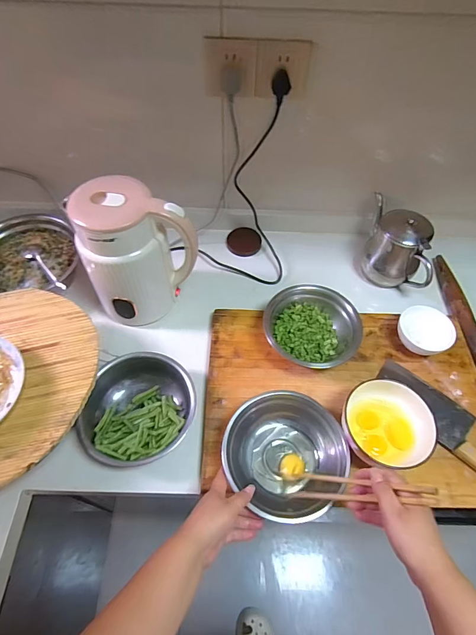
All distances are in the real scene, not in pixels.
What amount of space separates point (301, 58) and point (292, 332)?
462mm

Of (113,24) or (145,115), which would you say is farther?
(145,115)

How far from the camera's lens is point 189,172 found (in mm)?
1267

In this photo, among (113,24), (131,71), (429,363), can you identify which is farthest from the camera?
(131,71)

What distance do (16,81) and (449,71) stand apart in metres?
1.027

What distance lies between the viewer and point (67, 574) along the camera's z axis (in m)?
1.164

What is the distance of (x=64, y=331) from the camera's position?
61.9 cm

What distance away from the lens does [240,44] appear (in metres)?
0.588

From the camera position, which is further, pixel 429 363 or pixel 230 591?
pixel 230 591

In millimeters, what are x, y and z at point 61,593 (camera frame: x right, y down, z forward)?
(-545, 852, 1139)

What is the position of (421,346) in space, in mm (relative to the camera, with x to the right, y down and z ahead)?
(332, 53, 668)

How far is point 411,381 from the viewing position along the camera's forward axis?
2.211 feet

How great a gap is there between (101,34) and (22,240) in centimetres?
57.0

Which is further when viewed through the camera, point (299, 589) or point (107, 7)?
point (299, 589)

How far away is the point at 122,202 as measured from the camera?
0.573 meters

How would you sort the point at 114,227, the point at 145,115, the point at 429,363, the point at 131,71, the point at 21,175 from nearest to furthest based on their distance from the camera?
the point at 114,227, the point at 429,363, the point at 21,175, the point at 131,71, the point at 145,115

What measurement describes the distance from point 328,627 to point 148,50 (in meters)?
1.741

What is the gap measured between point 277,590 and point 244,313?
971 mm

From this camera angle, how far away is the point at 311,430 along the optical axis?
0.595m

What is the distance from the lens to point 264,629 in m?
1.046

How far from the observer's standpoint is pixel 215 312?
0.746 meters

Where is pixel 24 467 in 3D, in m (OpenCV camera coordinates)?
(-0.291, 0.204, 0.503)

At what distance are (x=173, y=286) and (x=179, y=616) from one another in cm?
50.0
